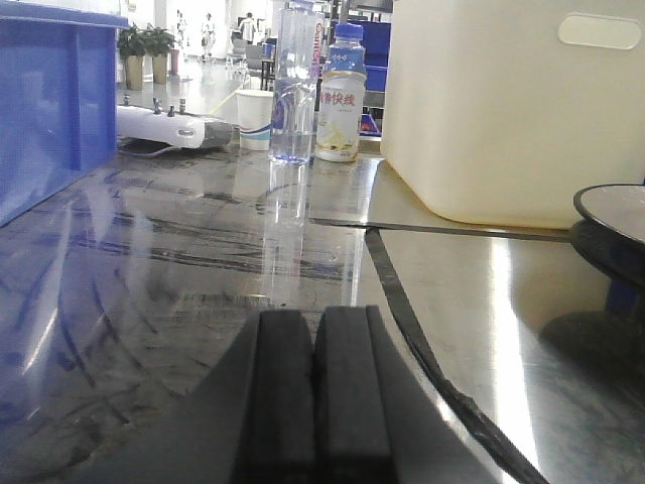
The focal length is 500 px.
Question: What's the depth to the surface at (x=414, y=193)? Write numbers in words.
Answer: fifty-nine centimetres

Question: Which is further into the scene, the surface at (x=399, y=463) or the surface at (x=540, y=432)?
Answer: the surface at (x=540, y=432)

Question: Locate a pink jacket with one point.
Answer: not visible

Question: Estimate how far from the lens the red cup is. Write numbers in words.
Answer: not in the image

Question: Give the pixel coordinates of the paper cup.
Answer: (x=254, y=120)

